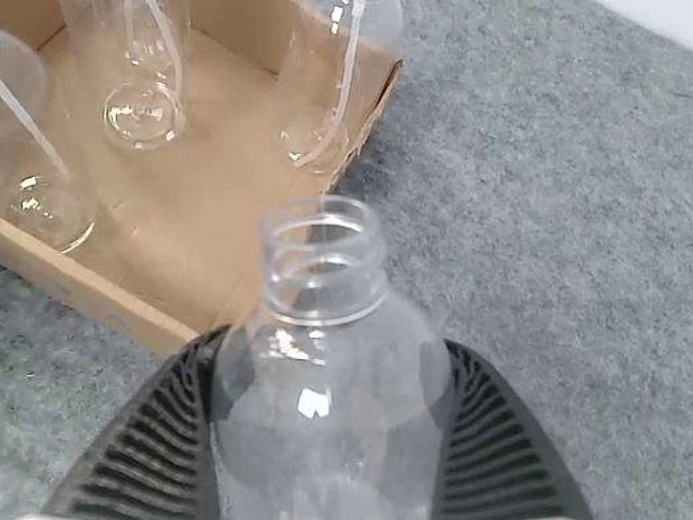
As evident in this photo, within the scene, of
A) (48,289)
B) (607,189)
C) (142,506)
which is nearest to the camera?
(142,506)

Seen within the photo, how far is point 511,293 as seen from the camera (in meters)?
0.346

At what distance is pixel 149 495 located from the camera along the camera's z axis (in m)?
0.089

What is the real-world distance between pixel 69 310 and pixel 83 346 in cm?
1.8

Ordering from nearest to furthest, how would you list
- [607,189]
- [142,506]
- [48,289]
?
[142,506] → [48,289] → [607,189]

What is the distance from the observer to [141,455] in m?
0.094

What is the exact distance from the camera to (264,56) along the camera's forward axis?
358 mm

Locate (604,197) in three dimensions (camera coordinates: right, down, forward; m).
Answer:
(0.169, -0.041, 0.389)

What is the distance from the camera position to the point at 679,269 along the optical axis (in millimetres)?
379

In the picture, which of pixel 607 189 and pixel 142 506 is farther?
pixel 607 189

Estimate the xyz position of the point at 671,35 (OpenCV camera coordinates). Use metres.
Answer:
(0.258, -0.179, 0.469)

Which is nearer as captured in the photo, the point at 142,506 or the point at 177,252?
the point at 142,506

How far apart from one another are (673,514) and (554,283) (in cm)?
13.6

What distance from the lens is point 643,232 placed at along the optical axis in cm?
38.4

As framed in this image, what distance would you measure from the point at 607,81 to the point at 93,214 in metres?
0.356

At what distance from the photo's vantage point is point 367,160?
0.362 m

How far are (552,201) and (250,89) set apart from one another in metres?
0.200

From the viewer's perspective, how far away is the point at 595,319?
0.351 metres

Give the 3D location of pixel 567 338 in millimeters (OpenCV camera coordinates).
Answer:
(127, 45, 342)

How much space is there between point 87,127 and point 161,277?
3.90 inches

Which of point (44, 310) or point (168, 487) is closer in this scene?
point (168, 487)

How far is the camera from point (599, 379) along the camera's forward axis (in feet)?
1.102

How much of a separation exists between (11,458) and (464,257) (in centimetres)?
24.4
